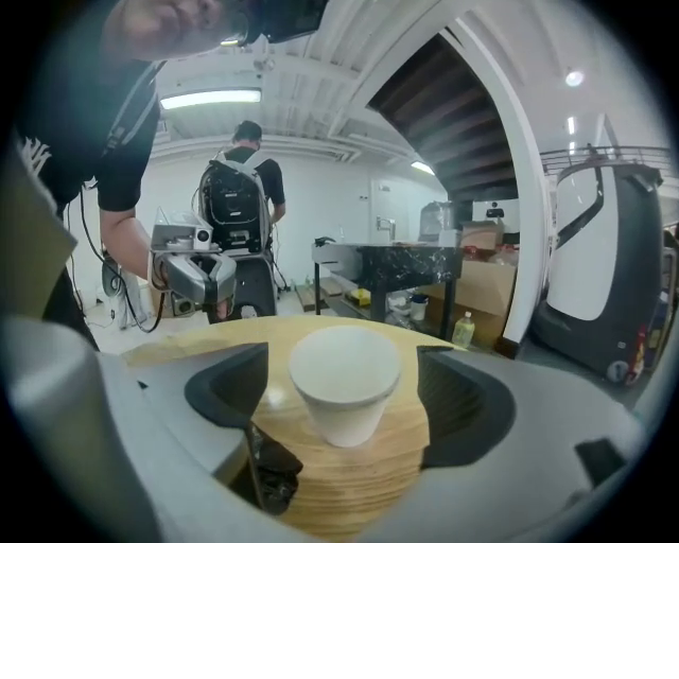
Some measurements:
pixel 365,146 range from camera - 8.0 ft
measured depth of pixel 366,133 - 7.0 ft
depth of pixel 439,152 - 5.5 ft
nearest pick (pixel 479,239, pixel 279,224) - pixel 479,239
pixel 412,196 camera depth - 11.5 ft
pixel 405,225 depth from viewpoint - 11.6 ft
